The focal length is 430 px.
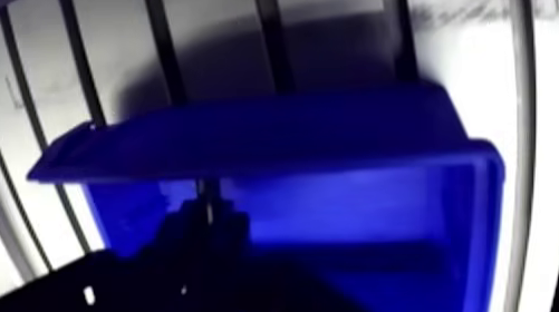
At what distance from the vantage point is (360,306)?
106 mm

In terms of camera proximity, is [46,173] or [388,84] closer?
[46,173]

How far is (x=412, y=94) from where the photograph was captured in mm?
148

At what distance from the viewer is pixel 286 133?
0.417ft

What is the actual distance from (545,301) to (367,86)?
150 millimetres

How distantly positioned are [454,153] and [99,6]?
0.17 meters

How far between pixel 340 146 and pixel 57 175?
0.311 feet

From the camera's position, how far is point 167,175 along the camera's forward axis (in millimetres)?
116

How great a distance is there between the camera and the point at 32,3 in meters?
0.19

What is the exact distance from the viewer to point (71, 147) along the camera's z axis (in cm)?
15.6

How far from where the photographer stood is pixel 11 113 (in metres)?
0.22

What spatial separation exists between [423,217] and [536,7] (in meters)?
0.10

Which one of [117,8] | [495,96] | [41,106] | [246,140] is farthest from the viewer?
[41,106]

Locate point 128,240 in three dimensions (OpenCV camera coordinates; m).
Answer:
(-0.074, 0.041, 0.198)

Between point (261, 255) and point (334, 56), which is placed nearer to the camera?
point (334, 56)

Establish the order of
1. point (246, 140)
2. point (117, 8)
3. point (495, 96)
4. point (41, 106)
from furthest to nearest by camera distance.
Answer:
point (41, 106) → point (117, 8) → point (495, 96) → point (246, 140)

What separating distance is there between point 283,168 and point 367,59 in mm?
78

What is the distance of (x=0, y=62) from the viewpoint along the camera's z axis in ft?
0.68

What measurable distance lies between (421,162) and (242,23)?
0.10 metres

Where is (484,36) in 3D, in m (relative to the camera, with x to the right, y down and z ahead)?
(0.079, -0.047, 0.148)

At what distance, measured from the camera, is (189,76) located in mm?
184

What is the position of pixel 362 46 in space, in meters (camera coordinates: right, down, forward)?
(0.032, -0.043, 0.163)

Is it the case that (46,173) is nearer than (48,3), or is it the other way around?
(46,173)
